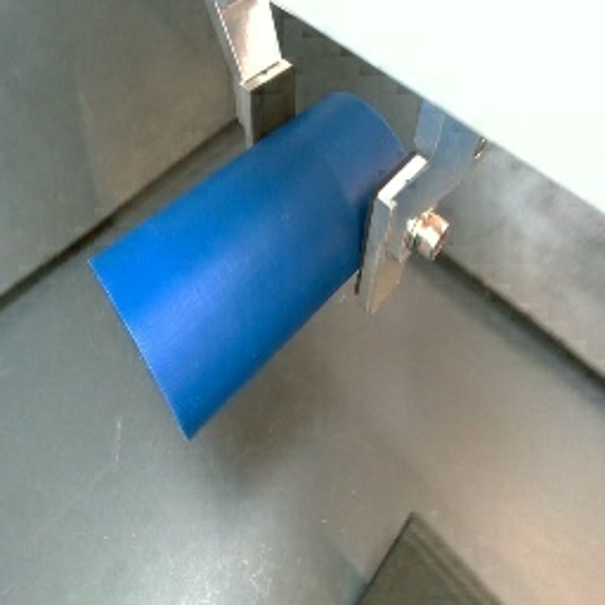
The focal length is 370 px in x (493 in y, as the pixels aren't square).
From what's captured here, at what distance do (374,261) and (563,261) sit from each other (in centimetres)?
13.4

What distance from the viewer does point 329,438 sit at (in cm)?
17.6

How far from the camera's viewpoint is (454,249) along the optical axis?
215 mm

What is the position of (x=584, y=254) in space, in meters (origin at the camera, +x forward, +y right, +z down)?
(0.189, 0.149, -0.020)

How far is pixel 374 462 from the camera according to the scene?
0.172 m

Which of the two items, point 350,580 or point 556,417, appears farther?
point 556,417

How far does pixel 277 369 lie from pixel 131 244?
0.317 ft

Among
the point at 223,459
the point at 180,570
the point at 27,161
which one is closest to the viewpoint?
the point at 180,570

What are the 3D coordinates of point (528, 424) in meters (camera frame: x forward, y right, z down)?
(0.184, 0.117, 0.045)

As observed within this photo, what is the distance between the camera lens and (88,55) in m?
0.212

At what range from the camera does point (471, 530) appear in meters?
0.160

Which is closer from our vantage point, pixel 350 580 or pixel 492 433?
pixel 350 580

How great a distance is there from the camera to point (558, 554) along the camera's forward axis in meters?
0.158

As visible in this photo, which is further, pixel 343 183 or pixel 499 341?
pixel 499 341

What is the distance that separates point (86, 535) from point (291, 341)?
11.3cm

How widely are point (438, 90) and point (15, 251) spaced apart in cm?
21.8

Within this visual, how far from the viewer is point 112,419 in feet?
0.574

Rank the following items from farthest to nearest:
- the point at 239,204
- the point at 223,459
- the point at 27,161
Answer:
the point at 27,161 → the point at 223,459 → the point at 239,204

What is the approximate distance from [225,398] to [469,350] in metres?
0.144

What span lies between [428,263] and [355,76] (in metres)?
0.103

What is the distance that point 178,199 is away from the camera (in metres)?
0.126

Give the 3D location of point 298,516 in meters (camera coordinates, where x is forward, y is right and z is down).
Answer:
(0.160, 0.002, 0.069)

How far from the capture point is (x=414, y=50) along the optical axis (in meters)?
0.071
